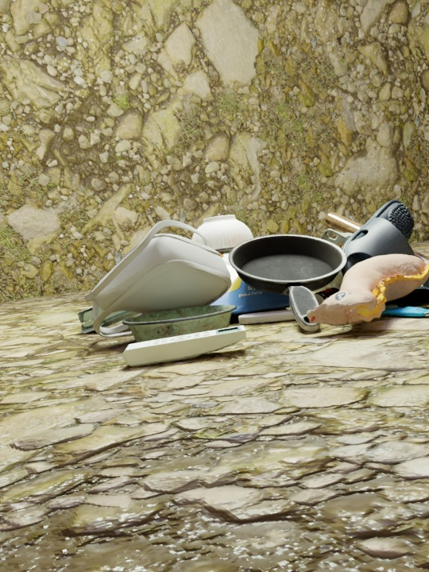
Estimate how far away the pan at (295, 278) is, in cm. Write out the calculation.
Edges: (229, 255), (318, 328)
Actual size across the line of sight ≈ 17.2 cm
Apparent size = sqrt((318 - 229)^2 + (328 - 255)^2) = 115 px
Focal length ≈ 730 px
Distance = focal length * actual size / apparent size = 730 * 17.2 / 115 = 109.2 cm
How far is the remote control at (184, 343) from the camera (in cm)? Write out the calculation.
Edges: (122, 356), (246, 336)
Actual size across the line of sight ≈ 14.4 cm
Apparent size = sqrt((246 - 122)^2 + (356 - 336)^2) = 126 px
Distance = focal length * actual size / apparent size = 730 * 14.4 / 126 = 83.4 cm
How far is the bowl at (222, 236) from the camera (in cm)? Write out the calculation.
Edges: (193, 235), (253, 235)
Actual size across the line of sight ≈ 11.0 cm
Apparent size = 253 - 193 = 60 px
Distance = focal length * actual size / apparent size = 730 * 11.0 / 60 = 133.8 cm
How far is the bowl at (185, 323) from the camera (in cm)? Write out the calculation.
Edges: (123, 323), (235, 307)
Actual size across the line of sight ≈ 15.4 cm
Apparent size = sqrt((235 - 123)^2 + (323 - 307)^2) = 113 px
Distance = focal length * actual size / apparent size = 730 * 15.4 / 113 = 99.5 cm
